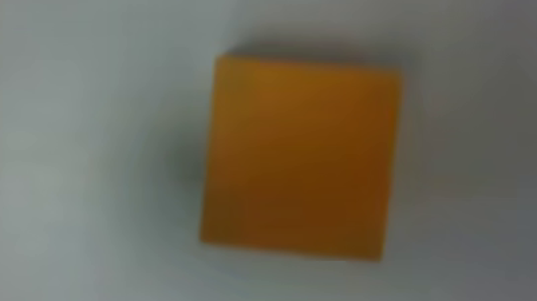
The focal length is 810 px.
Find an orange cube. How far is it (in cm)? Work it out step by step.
Location: (301, 158)
Edges: (208, 142), (393, 163)
Span in pixels = √((393 - 208)² + (163 - 142)²) = 186 px
Physical span ≈ 3.9 cm
Distance = focal length × physical span / span in pixels = 810 × 3.9 / 186 = 17.0 cm
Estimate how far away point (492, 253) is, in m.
0.207
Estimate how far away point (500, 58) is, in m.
0.203
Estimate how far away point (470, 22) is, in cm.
20.3
